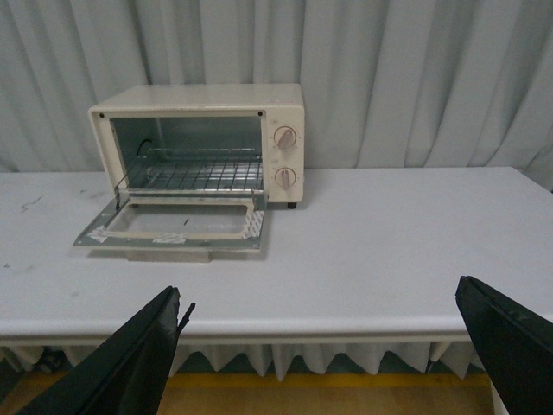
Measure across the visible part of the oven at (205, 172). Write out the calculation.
Real size ≈ 34.6 cm
Endpoints: (106, 172), (302, 172)
Size in the image = 302 − 106 = 196 px
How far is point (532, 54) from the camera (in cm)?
67.4
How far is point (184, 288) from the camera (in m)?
0.481
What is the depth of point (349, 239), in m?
0.594
